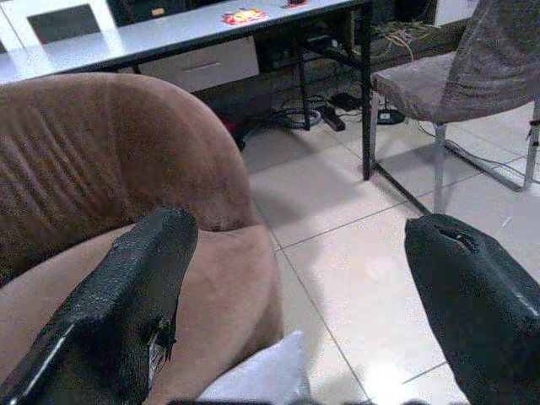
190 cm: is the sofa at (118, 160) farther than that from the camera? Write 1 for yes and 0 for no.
0
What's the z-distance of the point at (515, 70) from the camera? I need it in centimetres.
86.9 cm
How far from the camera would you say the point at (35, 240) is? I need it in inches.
30.2 in
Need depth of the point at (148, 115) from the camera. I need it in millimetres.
728 mm
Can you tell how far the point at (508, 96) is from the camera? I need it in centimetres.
93.5 cm
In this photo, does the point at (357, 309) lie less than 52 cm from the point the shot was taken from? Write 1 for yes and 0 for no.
0
